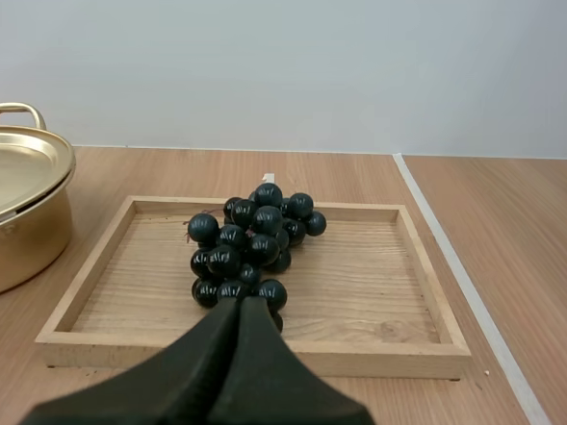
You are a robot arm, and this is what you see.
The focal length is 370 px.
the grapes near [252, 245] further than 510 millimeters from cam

No

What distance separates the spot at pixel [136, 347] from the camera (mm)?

Around 223 millimeters.

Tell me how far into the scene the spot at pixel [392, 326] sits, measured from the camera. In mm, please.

Roughly 258 millimeters.

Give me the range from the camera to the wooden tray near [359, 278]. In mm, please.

Estimated at 294 millimeters.

